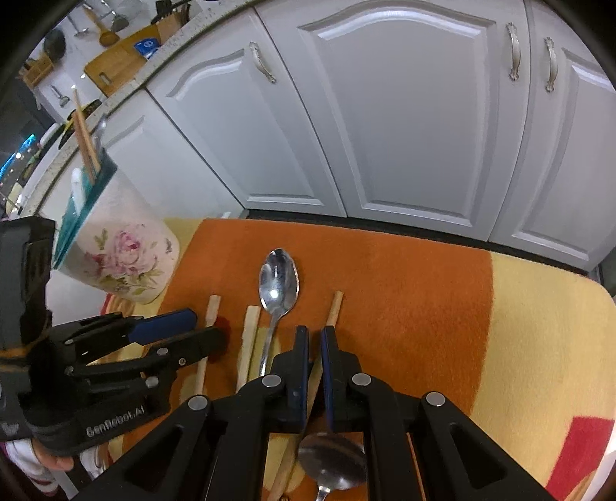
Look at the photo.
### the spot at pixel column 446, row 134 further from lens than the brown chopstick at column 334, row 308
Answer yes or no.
Yes

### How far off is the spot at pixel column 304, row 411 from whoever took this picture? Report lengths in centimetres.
Around 6.8 centimetres

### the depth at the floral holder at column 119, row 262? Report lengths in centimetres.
Around 15.6 centimetres

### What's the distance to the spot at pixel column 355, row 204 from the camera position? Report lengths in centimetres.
Around 66.4 centimetres

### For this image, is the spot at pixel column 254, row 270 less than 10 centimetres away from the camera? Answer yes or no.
No

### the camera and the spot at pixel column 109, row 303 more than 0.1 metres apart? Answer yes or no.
Yes

